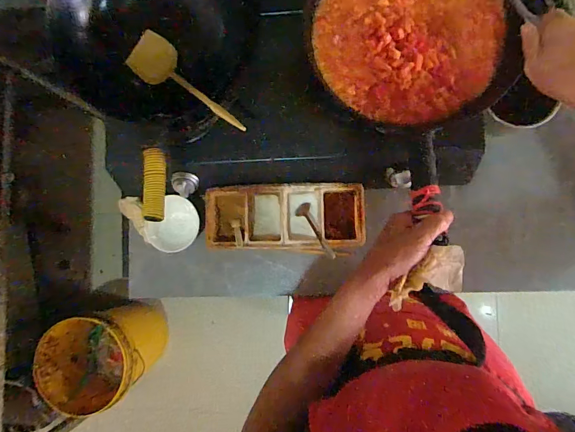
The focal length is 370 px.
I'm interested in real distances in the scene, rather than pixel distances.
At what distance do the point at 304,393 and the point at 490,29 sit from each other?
0.589 metres

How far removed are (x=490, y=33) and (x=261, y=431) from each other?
0.642 m

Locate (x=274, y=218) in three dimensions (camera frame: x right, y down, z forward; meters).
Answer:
(-0.026, 0.005, 0.745)

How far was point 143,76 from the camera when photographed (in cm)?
65.0

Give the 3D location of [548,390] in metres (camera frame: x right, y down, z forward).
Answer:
(0.503, 0.336, 0.708)

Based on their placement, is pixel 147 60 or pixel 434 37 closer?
pixel 434 37

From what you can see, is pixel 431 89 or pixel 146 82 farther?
pixel 146 82

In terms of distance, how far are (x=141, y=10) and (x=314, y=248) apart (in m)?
0.513

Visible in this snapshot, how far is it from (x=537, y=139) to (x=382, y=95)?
0.427 meters

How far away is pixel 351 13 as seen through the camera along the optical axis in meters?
0.582

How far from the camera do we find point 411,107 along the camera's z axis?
1.862ft

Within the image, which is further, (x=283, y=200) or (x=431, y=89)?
(x=283, y=200)

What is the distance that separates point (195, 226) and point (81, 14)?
0.413 metres

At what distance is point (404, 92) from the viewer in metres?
0.565

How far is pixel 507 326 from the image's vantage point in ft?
2.563

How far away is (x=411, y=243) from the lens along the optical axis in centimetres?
44.6

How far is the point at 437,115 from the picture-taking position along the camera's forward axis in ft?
1.888

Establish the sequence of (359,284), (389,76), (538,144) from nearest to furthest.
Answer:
(359,284) → (389,76) → (538,144)

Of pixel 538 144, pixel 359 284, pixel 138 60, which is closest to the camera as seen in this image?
pixel 359 284

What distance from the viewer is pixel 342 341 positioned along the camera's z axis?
0.437 metres

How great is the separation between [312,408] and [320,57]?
496 millimetres

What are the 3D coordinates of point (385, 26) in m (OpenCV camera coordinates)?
(0.149, -0.289, 0.562)

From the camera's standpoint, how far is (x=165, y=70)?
0.660 m
